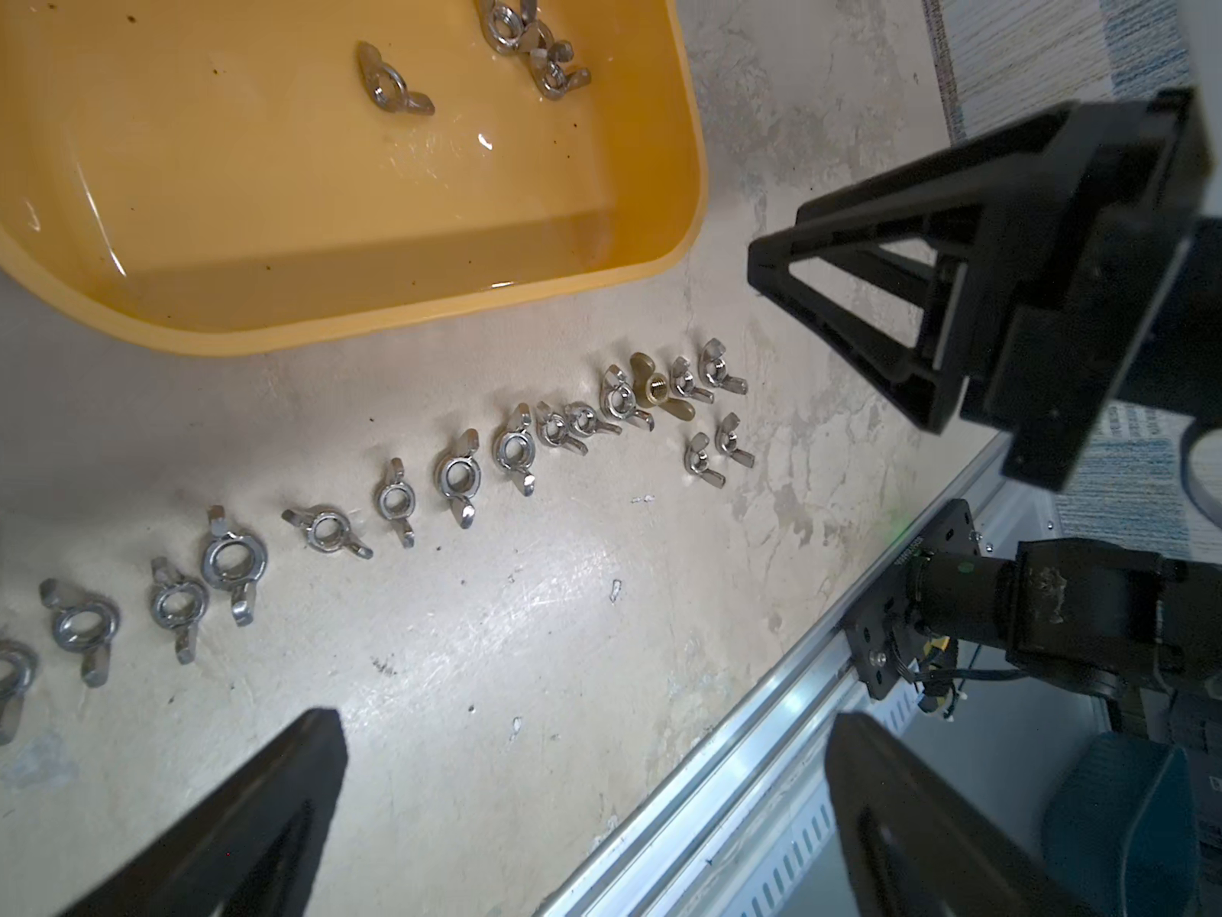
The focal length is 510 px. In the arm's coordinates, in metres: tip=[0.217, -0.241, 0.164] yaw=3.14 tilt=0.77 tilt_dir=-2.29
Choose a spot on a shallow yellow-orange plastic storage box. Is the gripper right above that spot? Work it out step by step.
Shallow yellow-orange plastic storage box: pixel (169, 157)
Where the gripper would land: (406, 599)
Offset right in the picture ≈ -0.087 m
Offset up in the picture ≈ 0.155 m
Picture right, in the arm's axes = (cos(yaw), sin(yaw)) = (cos(3.14), sin(3.14)) = (-1.000, 0.002)
Picture up, in the arm's axes = (-sin(yaw), cos(yaw)) = (-0.002, -1.000)
Move = offset right * picture right + offset up * picture up = -0.087 * (-1.000, 0.002) + 0.155 * (-0.002, -1.000) = (0.087, -0.155) m
Goal = tip + move = (0.217, -0.241) + (0.087, -0.155) = (0.304, -0.396) m
Length of the move = sqrt(0.087^2 + (-0.155)^2) = 0.178 m
Lined up (within 0.02 m)? 0.178 >= 0.02, so no
